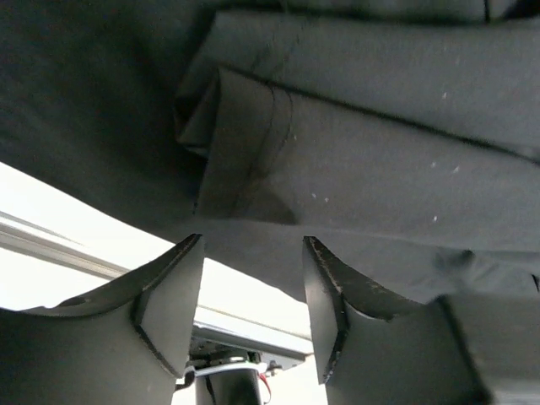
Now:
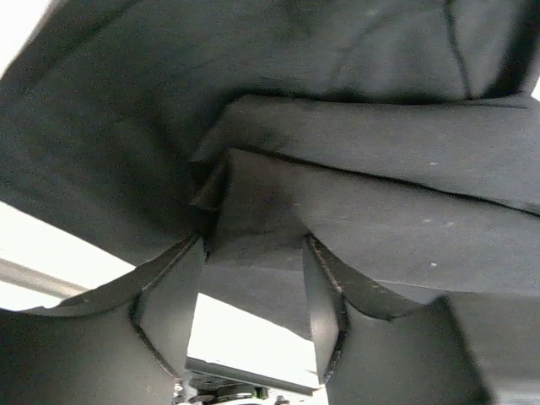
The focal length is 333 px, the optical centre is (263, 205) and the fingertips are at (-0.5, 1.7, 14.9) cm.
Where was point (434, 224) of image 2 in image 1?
[440, 170]
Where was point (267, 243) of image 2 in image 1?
[260, 189]
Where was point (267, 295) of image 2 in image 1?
[260, 253]
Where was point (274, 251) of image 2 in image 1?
[268, 199]
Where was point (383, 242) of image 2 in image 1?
[384, 191]
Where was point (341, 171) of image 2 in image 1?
[342, 105]
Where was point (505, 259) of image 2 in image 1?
[509, 213]
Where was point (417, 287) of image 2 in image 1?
[417, 244]
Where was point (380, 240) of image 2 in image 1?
[380, 188]
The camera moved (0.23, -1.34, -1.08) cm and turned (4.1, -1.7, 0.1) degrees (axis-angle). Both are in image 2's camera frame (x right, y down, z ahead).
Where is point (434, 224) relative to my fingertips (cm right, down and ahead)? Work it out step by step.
In image 1: (440, 170)
Lens distortion: small
Without the rotation = (440, 170) rotated by (-4.1, 1.7, -0.1) degrees = (452, 193)
Parallax in y = 193 - 224 = -31 px
Pixels from centre = 193 - 205 = -12 px
Depth = (focal length * move down - pixels from centre * move ahead) / parallax = (333 * (-1.34) - (-12) * (-1.08)) / (-31) = (-446.22 - 12.96) / (-31) = -459.18 / (-31) = 14.8 cm
Right of the camera = (x - centre x) * depth / focal length = (434 - 263) * 14.8 / 333 = 7.6 cm
Down from the camera = (y - centre y) * depth / focal length = (224 - 205) * 14.8 / 333 = 0.8 cm
Offset = (right, down, depth) - fingertips = (7.6, 0.8, 14.8) - (-0.5, 1.7, 14.9) = (8.1, -0.9, -0.1) cm
Is that point where the fingertips would close? no
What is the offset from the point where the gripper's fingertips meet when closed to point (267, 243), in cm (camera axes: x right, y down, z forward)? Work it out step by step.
In image 1: (260, 189)
Lens distortion: small
Without the rotation = (260, 189) rotated by (-4.1, 1.7, -0.1) degrees = (270, 213)
Parallax in y = 213 - 243 = -30 px
Pixels from centre = 213 - 205 = 8 px
Depth = (focal length * move down - pixels from centre * move ahead) / parallax = (333 * (-1.34) - 8 * (-1.08)) / (-30) = (-446.22 - (-8.64)) / (-30) = -437.58 / (-30) = 14.6 cm
Right of the camera = (x - centre x) * depth / focal length = (267 - 263) * 14.6 / 333 = 0.2 cm
Down from the camera = (y - centre y) * depth / focal length = (243 - 205) * 14.6 / 333 = 1.7 cm
Offset = (right, down, depth) - fingertips = (0.2, 1.7, 14.6) - (-0.5, 1.7, 14.9) = (0.7, 0.0, -0.3) cm
Is that point where the fingertips would close? yes
